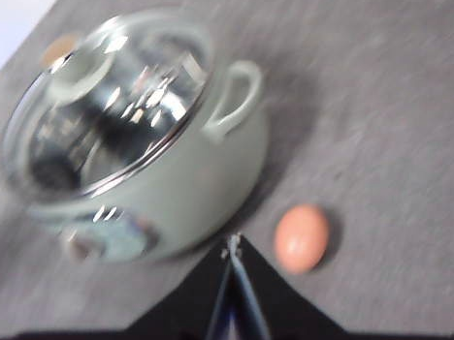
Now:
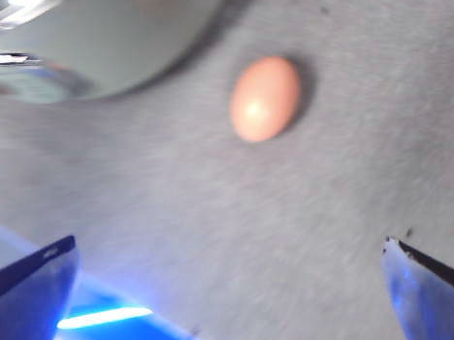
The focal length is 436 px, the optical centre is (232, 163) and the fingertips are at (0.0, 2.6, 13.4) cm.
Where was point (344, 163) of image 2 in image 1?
[379, 285]
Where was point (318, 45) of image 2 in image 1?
[336, 200]
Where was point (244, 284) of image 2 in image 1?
out of view
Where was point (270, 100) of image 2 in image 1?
[305, 239]
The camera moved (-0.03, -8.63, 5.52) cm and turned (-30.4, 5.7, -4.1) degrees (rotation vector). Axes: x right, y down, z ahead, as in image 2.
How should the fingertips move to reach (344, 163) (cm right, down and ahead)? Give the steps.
Match in image 1: (379, 285)
Lens distortion: small
With the camera's turn undone = (379, 285) rotated by (30.4, -5.7, 4.1) degrees = (330, 56)
Shift in y = 56 - 163 = -107 px
Pixels from centre = 56 - 163 = -107 px
Depth = (focal length × move down - pixels from centre × move ahead) / shift = (436 × (-8.63) - (-107) × 5.52) / (-107) = (-3762.68 - (-590.64)) / (-107) = -3172.04 / (-107) = 29.6 cm
Right of the camera = (x - centre x) × depth / focal length = (344 - 232) × 29.6 / 436 = 7.6 cm
Down from the camera = (y - centre y) × depth / focal length = (163 - 163) × 29.6 / 436 = 0.0 cm
Offset = (right, down, depth) - fingertips = (7.6, 0.0, 29.6) - (0.0, 2.6, 13.4) = (7.6, -2.6, 16.2) cm
Between the fingers? no
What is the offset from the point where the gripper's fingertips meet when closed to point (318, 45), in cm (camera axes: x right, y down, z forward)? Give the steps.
Match in image 1: (336, 200)
Lens distortion: small
With the camera's turn undone = (336, 200) rotated by (30.4, -5.7, 4.1) degrees = (304, -37)
Shift in y = -37 - 45 = -82 px
Pixels from centre = -37 - 163 = -200 px
Depth = (focal length × move down - pixels from centre × move ahead) / shift = (436 × (-8.63) - (-200) × 5.52) / (-82) = (-3762.68 - (-1104)) / (-82) = -2658.68 / (-82) = 32.4 cm
Right of the camera = (x - centre x) × depth / focal length = (318 - 232) × 32.4 / 436 = 6.4 cm
Down from the camera = (y - centre y) × depth / focal length = (45 - 163) × 32.4 / 436 = -8.8 cm
Offset = (right, down, depth) - fingertips = (6.4, -8.8, 32.4) - (0.0, 2.6, 13.4) = (6.4, -11.4, 19.0) cm
Between the fingers? no
